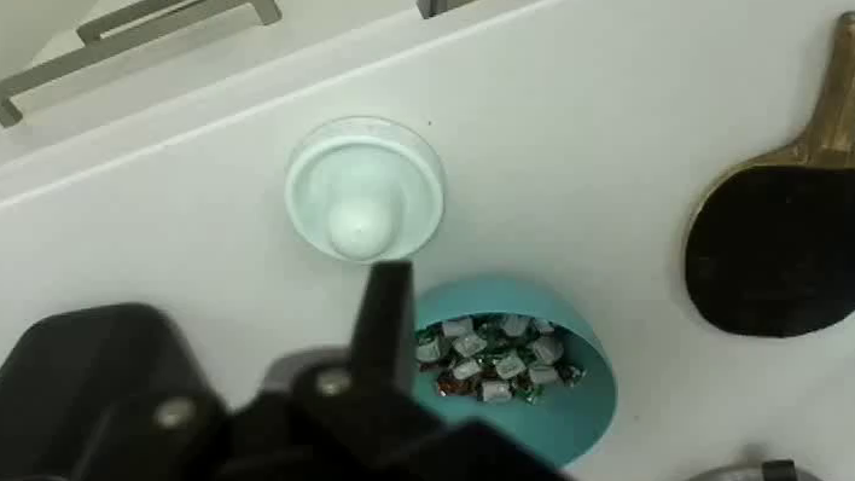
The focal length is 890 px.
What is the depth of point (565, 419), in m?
0.67
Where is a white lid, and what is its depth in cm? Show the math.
Location: (366, 191)
Edges: (285, 190), (443, 190)
Size in pixels = 443 - 285 = 158 px
Real size ≈ 9.9 cm
Distance = focal length × real size / size in pixels = 890 × 9.9 / 158 = 55.8 cm
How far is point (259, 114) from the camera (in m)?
0.55
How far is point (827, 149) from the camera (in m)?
0.57
